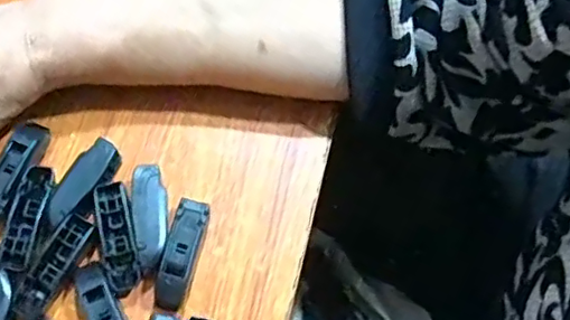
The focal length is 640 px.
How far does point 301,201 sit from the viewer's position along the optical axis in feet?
1.12

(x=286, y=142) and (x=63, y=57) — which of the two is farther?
(x=286, y=142)

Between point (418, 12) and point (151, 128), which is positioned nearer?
point (418, 12)

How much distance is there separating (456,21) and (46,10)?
0.671 feet

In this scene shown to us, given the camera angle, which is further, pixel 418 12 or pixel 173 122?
pixel 173 122

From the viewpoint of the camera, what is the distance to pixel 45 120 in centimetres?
34.9

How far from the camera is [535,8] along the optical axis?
0.872 ft

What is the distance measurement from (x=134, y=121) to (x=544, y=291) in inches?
8.83

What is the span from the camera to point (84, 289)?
31.0 centimetres

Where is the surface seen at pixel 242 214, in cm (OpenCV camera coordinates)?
(-2.3, 2.9, 33.8)

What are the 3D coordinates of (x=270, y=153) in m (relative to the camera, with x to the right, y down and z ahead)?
(-0.008, -0.003, 0.353)

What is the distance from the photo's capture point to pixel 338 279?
0.47m

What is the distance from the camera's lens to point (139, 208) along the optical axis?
328mm

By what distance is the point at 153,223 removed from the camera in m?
0.33

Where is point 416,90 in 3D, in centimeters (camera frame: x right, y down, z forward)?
(6.5, -3.5, 32.6)

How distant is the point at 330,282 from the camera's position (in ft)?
1.53

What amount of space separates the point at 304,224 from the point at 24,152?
154mm

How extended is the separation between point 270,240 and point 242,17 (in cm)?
11.6

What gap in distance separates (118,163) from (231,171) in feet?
0.20

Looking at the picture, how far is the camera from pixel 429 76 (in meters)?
0.32

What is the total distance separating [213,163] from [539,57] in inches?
6.63
